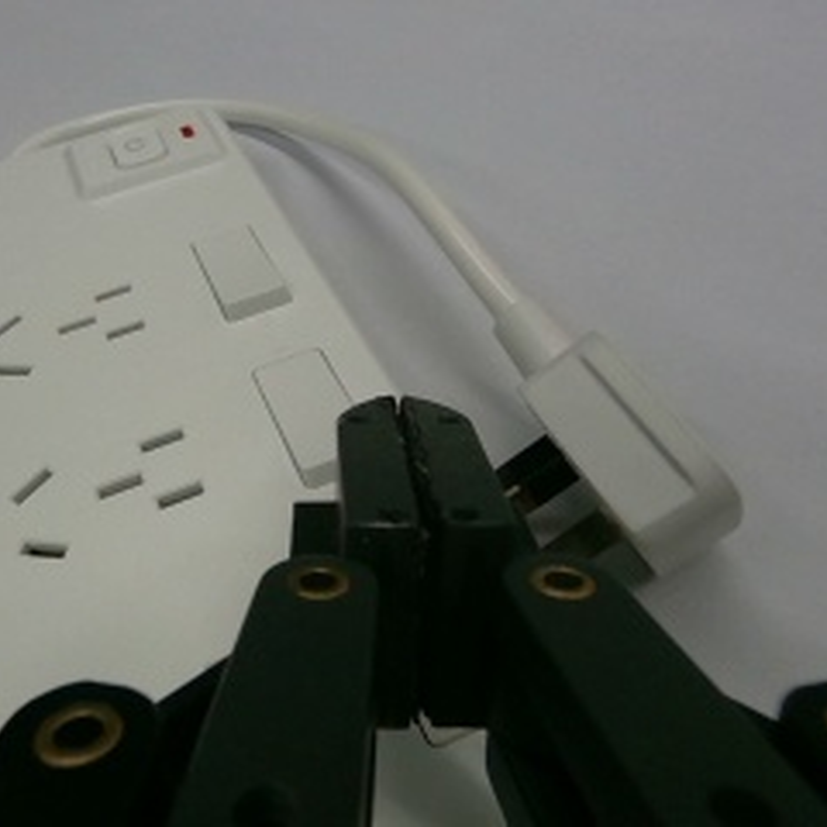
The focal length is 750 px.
Q1. To slide the plug toward the centre of the photo, which side of it should you push on, left or right? Return JSON.
A1. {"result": "right"}

Q2. Which appears later when sweeping across the photo from right to left, the power strip or the plug? Return JSON.
A2. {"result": "the power strip"}

Q3. Which of the plug or the power strip has the larger y coordinate if y increases upward in the image? Return JSON.
A3. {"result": "the power strip"}

